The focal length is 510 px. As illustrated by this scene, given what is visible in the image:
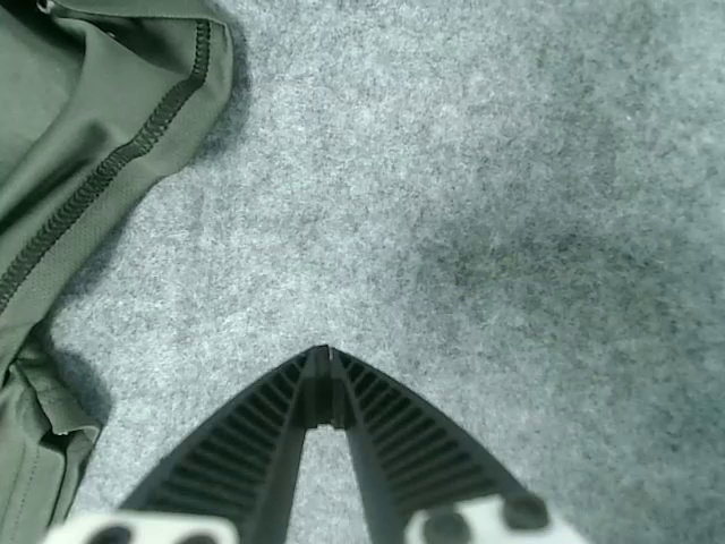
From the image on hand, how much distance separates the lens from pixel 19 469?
0.192m

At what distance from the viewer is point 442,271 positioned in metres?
0.184

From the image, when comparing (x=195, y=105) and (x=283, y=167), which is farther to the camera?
(x=283, y=167)

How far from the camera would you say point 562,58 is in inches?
7.00

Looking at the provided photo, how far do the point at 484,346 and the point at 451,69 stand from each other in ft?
0.324

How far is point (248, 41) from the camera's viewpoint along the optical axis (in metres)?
0.186

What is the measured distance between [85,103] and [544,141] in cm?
15.0

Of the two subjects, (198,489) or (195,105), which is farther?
(195,105)

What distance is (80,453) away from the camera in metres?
0.195

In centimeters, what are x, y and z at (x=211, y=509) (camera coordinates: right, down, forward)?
(-2.3, 3.7, 8.0)

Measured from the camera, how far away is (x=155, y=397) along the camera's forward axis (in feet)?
0.644

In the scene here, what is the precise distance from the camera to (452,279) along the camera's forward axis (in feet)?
0.603

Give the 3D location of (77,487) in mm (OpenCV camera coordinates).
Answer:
(-111, 84, 200)

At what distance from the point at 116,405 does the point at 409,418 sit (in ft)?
0.469

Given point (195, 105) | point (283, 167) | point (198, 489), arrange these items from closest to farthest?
point (198, 489) < point (195, 105) < point (283, 167)

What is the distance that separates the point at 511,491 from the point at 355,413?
0.114 feet

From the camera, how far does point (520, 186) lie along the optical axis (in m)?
0.181

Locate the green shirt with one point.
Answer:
[79, 136]
